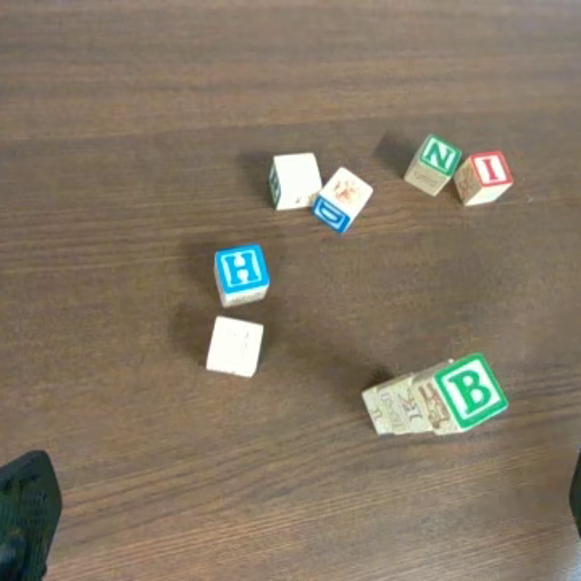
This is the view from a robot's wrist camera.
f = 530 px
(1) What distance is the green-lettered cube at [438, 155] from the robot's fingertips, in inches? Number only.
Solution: 14.0
